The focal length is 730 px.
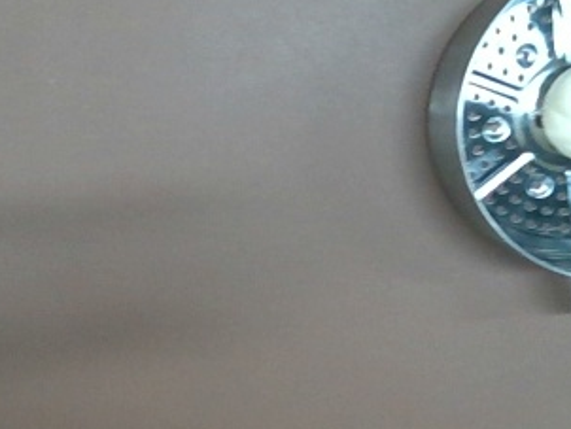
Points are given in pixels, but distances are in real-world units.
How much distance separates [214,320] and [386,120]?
0.725ft

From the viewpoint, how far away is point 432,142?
0.611 meters

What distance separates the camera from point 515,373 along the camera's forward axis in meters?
0.658

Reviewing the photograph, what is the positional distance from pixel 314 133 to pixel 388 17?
107 mm

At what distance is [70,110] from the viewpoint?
59.1 centimetres

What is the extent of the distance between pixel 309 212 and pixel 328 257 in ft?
0.139

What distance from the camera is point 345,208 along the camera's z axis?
2.044 ft

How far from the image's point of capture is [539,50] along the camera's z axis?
2.024 feet

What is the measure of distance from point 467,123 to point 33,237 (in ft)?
1.226

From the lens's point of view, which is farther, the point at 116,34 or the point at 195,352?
the point at 195,352

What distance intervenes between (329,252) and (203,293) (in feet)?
0.372

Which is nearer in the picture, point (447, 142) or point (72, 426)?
point (447, 142)

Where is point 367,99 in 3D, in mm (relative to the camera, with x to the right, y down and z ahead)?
(65, -93, 611)

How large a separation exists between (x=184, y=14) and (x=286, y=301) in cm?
25.2

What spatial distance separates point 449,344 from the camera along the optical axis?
0.649m

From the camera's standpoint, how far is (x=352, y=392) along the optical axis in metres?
0.649

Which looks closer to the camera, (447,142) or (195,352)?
(447,142)

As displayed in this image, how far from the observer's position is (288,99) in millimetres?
605

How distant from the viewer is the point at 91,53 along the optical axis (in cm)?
58.6

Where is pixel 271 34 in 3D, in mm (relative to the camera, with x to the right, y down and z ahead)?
(-13, -143, 597)

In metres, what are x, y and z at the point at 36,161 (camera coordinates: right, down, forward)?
(-0.207, -0.044, 0.595)
